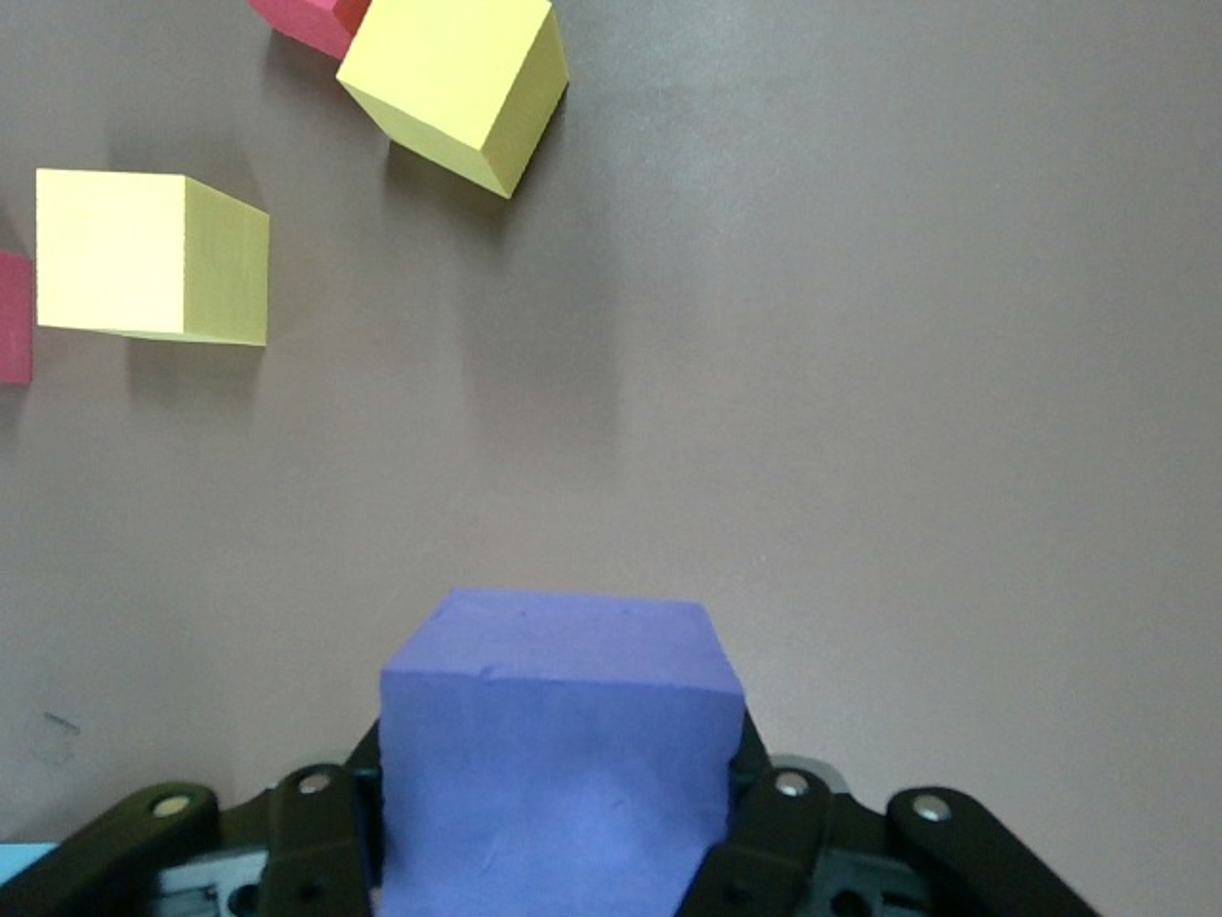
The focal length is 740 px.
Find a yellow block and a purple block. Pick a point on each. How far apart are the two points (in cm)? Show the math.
Yellow block: at (146, 256), depth ≈ 28.4 cm
Purple block: at (562, 730), depth ≈ 11.9 cm
Gap across the image ≈ 21.3 cm
Depth gap = 28.4 - 11.9 = 16.5 cm
Distance = √(gap across the image² + depth gap²) = √(21.3² + 16.5²) = 26.9 cm
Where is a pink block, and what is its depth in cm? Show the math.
Location: (14, 268)
Edges: (16, 255), (16, 383)
Span in pixels = 383 - 255 = 128 px
Actual span ≈ 6.0 cm
Distance from the camera = focal length · actual span / span in pixels = 740 · 6.0 / 128 = 34.7 cm
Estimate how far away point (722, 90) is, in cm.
32.9
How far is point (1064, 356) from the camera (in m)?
0.330
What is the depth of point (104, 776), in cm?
37.0
